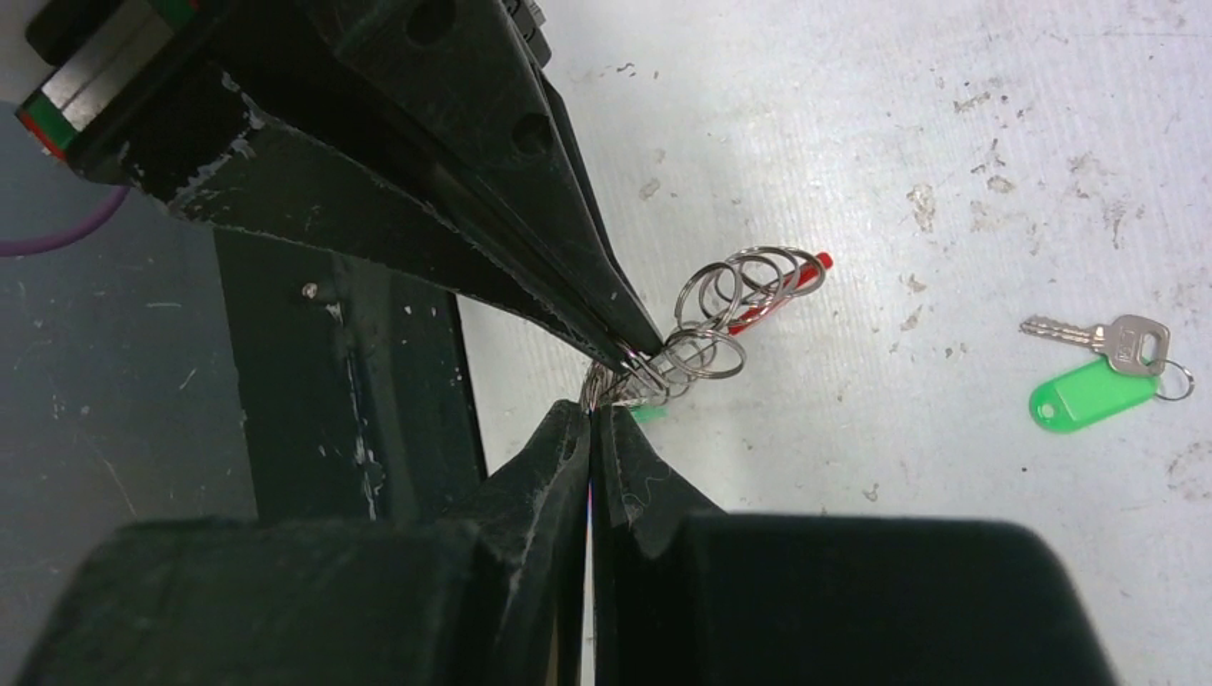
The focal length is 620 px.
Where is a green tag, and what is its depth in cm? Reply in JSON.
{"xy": [1088, 393], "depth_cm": 25.6}
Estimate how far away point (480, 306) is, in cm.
31.7
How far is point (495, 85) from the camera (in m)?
0.100
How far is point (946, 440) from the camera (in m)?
0.270
